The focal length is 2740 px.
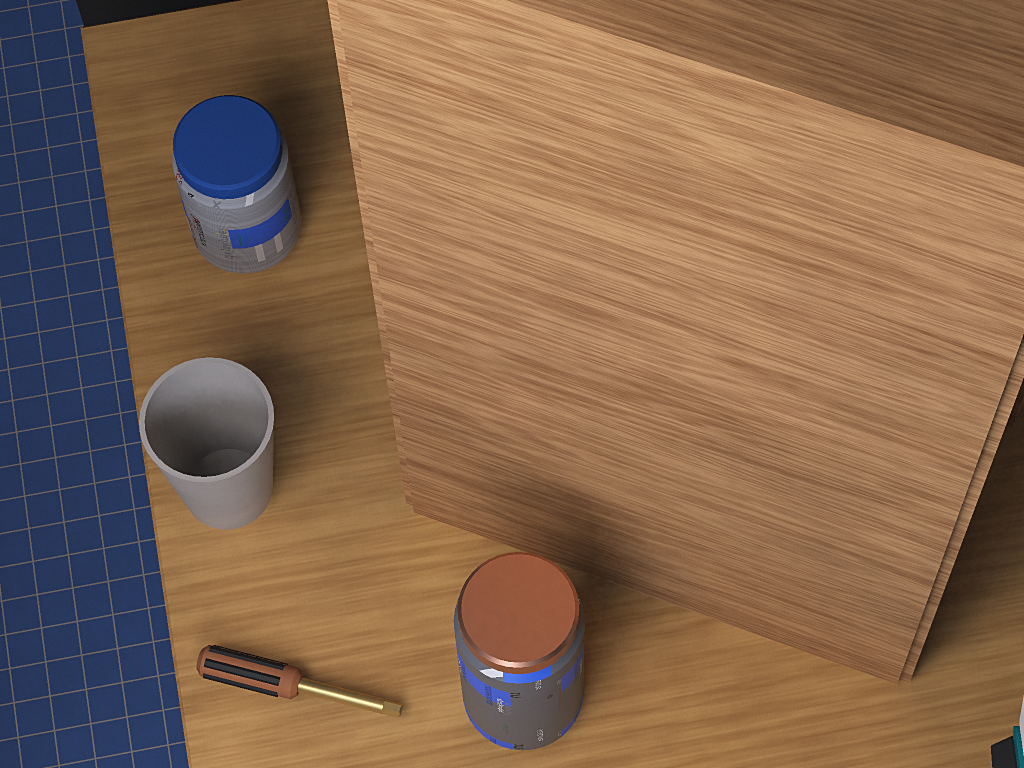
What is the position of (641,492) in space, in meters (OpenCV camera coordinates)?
(0.066, 0.055, 1.402)

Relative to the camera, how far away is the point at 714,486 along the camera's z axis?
1357 mm

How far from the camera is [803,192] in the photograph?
1053mm

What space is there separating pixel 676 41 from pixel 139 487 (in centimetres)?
137.6

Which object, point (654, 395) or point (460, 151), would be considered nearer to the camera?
point (460, 151)

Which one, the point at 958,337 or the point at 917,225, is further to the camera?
the point at 958,337

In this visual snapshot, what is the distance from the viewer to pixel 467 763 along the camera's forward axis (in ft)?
4.936

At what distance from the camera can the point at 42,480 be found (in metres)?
2.311

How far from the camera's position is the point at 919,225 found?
1042 millimetres

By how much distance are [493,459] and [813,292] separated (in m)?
0.349

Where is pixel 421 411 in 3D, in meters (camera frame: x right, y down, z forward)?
(-0.047, 0.014, 1.416)

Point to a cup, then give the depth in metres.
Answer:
[212, 439], 1.565 metres

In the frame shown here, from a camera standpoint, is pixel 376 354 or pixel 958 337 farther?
pixel 376 354

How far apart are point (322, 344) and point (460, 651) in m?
0.274

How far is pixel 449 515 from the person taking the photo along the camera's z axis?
1546 mm

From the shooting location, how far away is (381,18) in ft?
3.464

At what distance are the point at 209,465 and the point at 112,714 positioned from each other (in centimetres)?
70.8

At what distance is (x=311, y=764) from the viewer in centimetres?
150.6
